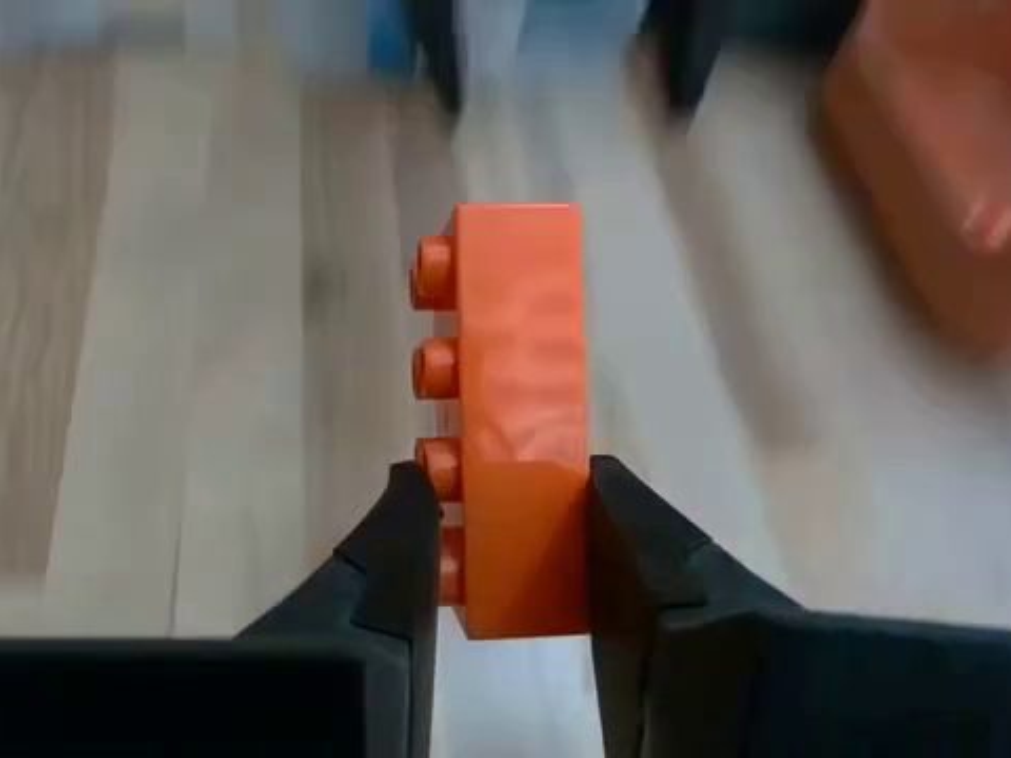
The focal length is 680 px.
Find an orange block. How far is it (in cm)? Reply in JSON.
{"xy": [500, 365], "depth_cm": 10.1}
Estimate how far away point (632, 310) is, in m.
0.302
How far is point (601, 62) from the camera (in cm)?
35.5
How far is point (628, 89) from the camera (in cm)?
37.2
